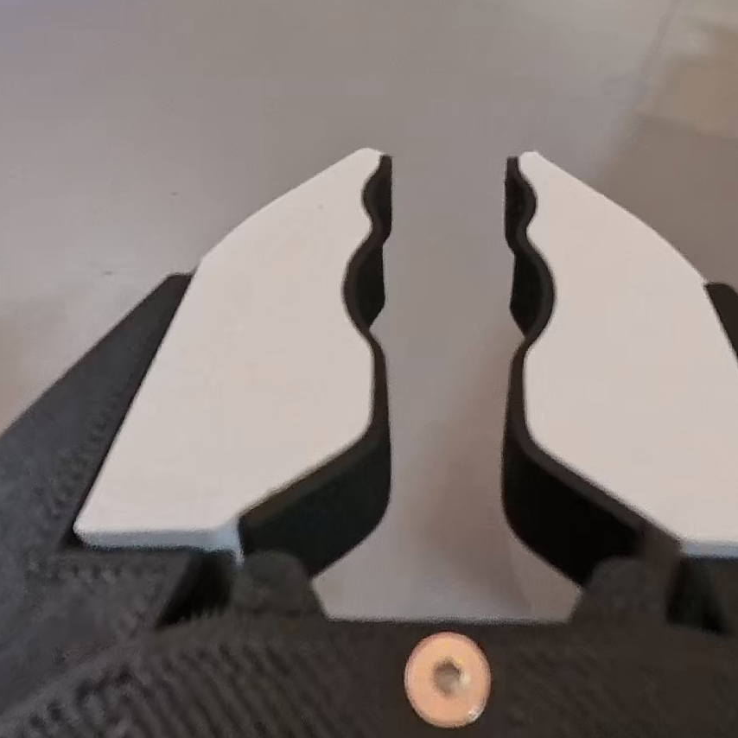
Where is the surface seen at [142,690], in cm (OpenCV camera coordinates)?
(-1.5, 2.1, 5.9)

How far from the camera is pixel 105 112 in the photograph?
314 millimetres

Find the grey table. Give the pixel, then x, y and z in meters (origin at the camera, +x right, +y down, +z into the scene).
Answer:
[251, 87], at (-0.055, -0.134, 0.313)

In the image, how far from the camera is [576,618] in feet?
0.21

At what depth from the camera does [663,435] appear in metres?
0.07

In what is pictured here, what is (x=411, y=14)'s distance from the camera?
0.34 metres

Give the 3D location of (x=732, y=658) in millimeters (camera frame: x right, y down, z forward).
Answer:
(28, 21, 56)

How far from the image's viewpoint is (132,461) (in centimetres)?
7.8

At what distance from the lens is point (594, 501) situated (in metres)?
0.07

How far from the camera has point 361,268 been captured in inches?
3.89

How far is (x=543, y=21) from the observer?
1.046 ft
